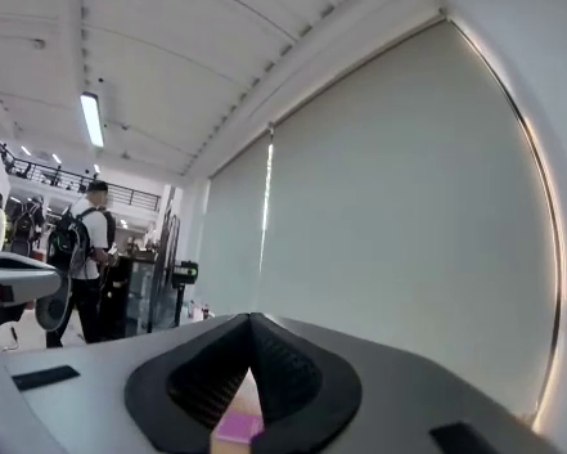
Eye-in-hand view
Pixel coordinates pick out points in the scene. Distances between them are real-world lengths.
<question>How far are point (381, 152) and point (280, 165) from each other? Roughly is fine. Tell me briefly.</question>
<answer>Point (381, 152) and point (280, 165) are 36 inches apart.</answer>
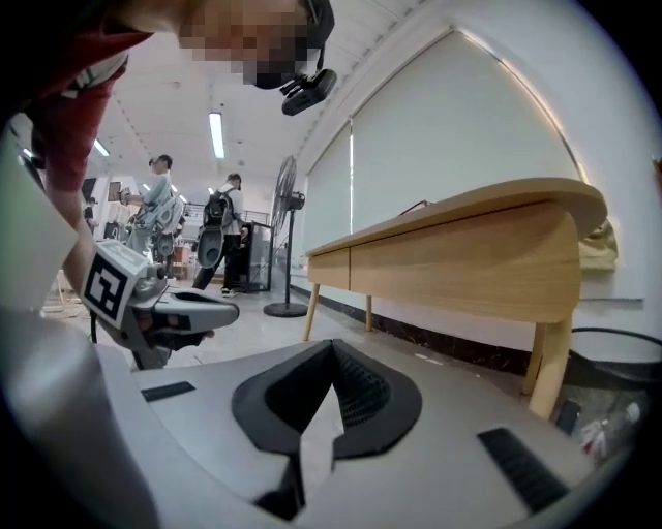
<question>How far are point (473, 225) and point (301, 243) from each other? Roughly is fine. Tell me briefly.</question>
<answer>Point (473, 225) and point (301, 243) are 125 inches apart.</answer>
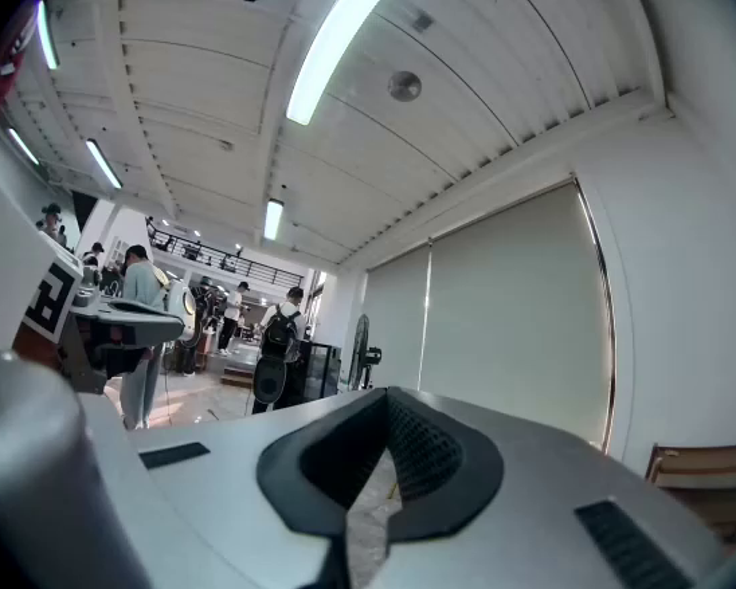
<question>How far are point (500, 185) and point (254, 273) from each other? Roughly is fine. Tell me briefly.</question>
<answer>Point (500, 185) and point (254, 273) are 220 inches apart.</answer>
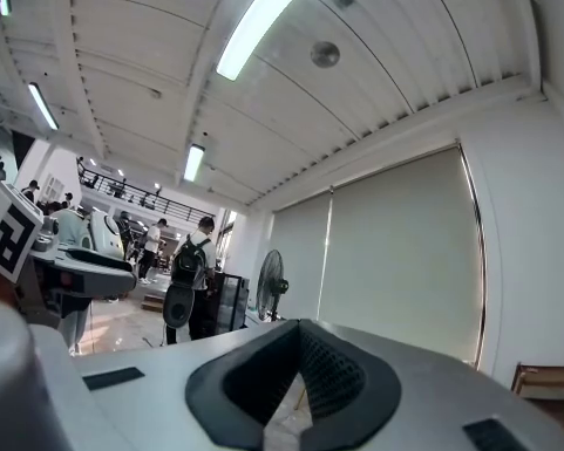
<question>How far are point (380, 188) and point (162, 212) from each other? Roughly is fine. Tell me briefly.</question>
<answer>Point (380, 188) and point (162, 212) are 230 inches apart.</answer>
